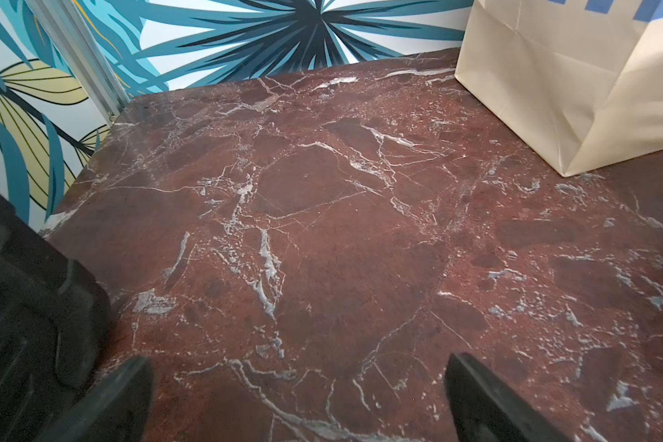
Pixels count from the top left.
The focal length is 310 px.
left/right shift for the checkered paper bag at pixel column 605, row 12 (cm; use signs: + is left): -17
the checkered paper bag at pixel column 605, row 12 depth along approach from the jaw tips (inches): 5
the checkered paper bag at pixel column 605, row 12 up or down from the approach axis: up
